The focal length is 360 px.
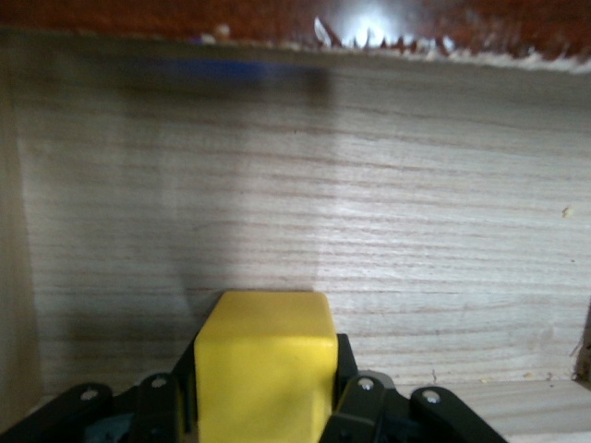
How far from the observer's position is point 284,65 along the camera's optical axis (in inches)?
6.17

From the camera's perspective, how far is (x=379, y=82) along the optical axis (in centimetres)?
16.3

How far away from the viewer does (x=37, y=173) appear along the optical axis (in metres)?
0.153

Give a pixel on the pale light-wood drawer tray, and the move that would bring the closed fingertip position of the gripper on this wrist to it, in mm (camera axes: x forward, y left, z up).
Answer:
[295, 213], offset (7, -10, 64)

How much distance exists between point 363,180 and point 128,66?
0.375 feet

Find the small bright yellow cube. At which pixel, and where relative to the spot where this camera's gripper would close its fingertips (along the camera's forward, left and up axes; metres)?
[266,361], offset (-0.040, 0.000, 0.012)

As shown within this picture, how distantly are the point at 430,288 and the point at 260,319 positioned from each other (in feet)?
0.322

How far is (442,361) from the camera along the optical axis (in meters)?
0.198

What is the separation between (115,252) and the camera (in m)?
0.164

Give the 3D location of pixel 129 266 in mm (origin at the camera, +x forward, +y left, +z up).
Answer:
(166, 78, -20)

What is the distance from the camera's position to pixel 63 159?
15.3 cm

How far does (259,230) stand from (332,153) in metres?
0.050

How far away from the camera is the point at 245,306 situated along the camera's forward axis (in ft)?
0.494

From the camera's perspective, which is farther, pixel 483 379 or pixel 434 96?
pixel 483 379

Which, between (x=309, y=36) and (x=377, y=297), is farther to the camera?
(x=377, y=297)

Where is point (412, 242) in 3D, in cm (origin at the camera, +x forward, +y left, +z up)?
(18.2, -5.8, -1.0)

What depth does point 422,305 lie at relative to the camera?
0.189 metres

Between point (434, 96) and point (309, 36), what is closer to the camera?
point (309, 36)

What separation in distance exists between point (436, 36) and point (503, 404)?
19.9 centimetres
